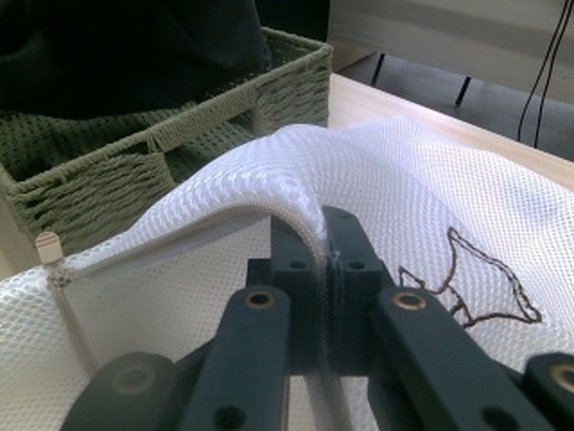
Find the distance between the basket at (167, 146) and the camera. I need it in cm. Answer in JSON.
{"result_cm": 25.4}
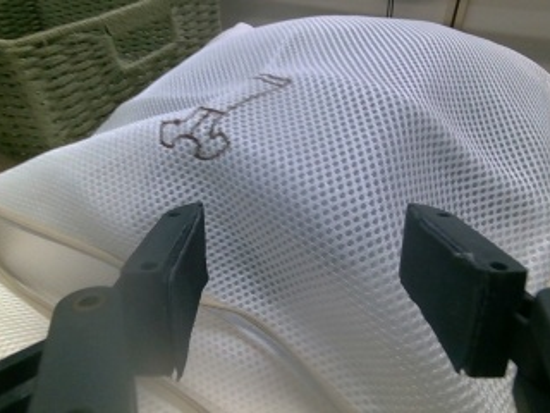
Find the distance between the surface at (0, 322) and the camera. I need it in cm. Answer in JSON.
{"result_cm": 22.0}
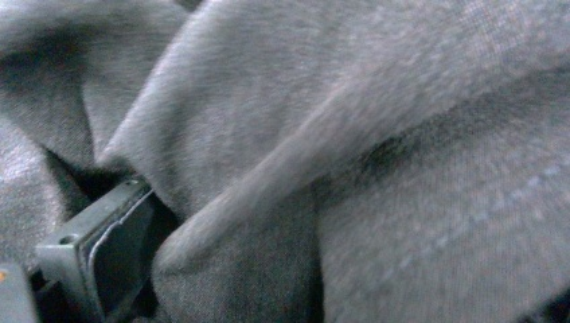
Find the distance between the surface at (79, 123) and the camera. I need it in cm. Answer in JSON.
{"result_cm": 10.1}
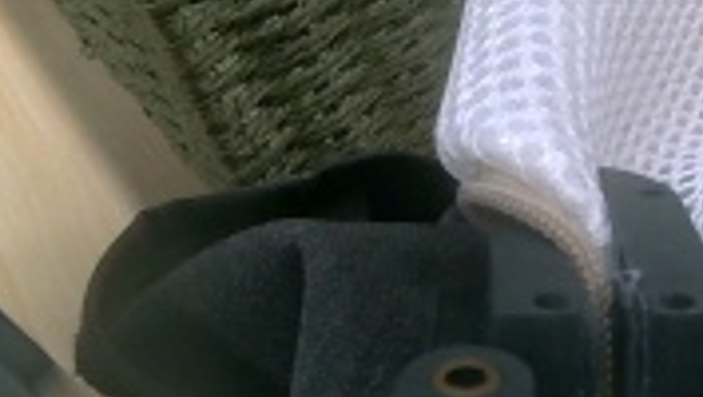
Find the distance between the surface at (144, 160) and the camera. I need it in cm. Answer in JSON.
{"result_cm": 30.6}
